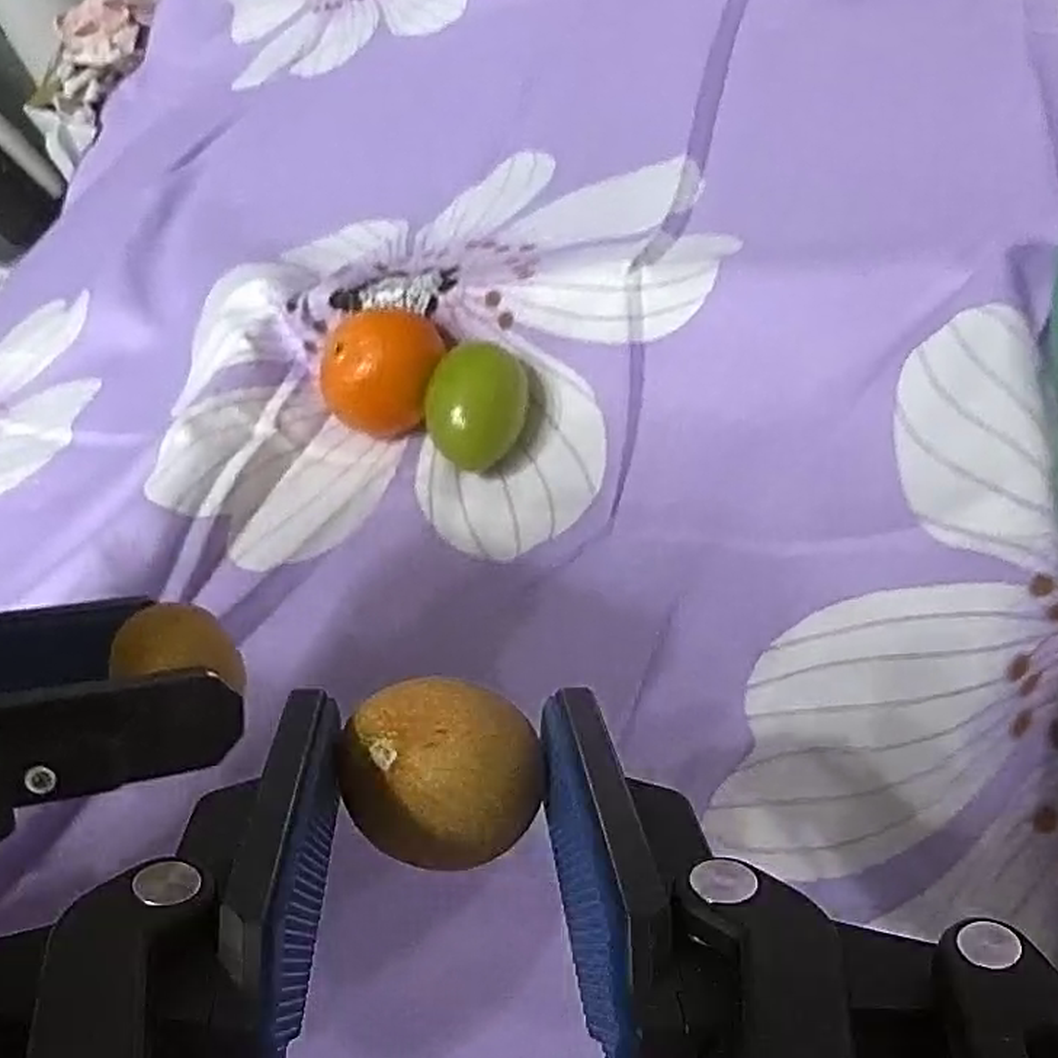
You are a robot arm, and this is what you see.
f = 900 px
A grasp on the green fruit at (481, 396) requires a jaw opening of about 34 millimetres.
From where the picture was taken, the green fruit at (481, 396) is about 283 millimetres away.
